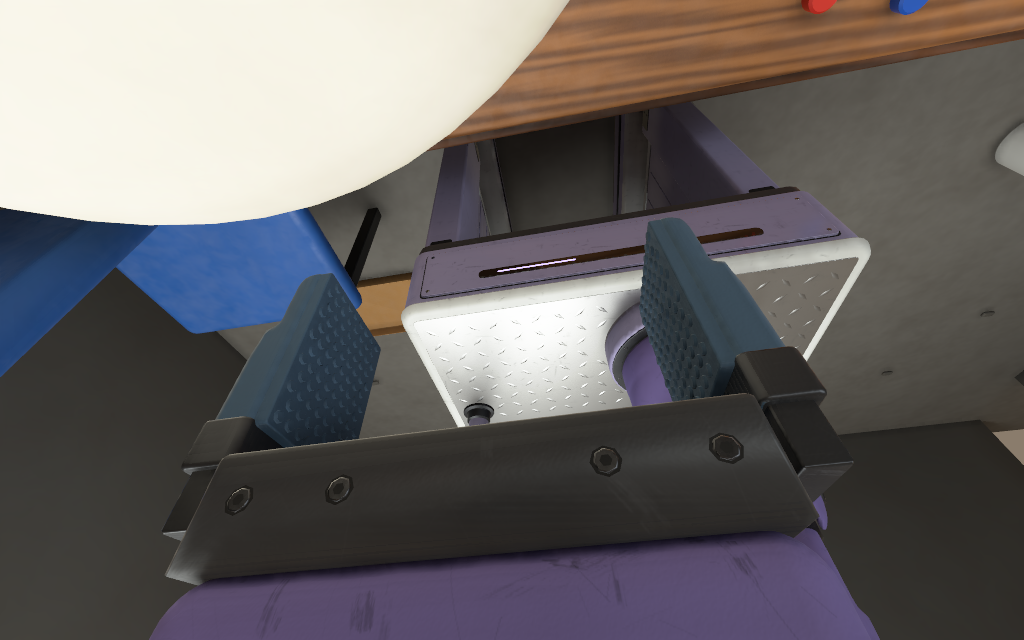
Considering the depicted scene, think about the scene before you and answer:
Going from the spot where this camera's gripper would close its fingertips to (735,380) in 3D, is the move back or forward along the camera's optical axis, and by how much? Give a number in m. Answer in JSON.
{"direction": "back", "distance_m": 0.053}

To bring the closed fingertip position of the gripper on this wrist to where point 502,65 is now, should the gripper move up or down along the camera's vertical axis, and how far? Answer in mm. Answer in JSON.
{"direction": "up", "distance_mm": 173}

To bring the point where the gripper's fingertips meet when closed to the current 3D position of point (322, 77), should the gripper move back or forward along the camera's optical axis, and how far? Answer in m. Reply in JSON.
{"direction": "forward", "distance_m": 0.110}

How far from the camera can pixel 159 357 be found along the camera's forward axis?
1578 mm

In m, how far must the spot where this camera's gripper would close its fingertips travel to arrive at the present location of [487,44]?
0.211

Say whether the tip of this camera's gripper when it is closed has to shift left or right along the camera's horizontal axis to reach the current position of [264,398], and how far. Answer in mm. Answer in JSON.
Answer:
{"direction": "left", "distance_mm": 52}

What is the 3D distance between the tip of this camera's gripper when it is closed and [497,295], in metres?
0.361

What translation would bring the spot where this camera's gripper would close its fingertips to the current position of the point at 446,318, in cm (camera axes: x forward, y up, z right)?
(37.5, -0.7, -7.9)

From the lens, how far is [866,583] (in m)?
2.299

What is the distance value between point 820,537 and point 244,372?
17.74 inches

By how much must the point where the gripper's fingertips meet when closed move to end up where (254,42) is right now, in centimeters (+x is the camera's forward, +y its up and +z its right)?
(9.1, 14.7, -13.9)

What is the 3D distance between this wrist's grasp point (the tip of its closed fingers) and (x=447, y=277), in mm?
409

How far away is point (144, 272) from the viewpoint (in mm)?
1014

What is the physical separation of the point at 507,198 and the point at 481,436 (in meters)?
1.435

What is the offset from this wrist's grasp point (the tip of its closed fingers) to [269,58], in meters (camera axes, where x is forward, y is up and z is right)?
(0.098, 0.142, -0.135)

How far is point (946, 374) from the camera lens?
7.754 feet

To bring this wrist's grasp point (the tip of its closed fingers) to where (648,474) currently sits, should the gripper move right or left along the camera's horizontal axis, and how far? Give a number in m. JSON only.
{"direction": "right", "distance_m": 0.025}

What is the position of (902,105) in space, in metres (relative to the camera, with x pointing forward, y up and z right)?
(1.247, 0.676, 1.231)

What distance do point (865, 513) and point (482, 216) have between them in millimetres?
3122

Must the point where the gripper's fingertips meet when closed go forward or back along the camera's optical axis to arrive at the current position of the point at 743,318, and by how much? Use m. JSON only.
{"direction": "back", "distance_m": 0.048}
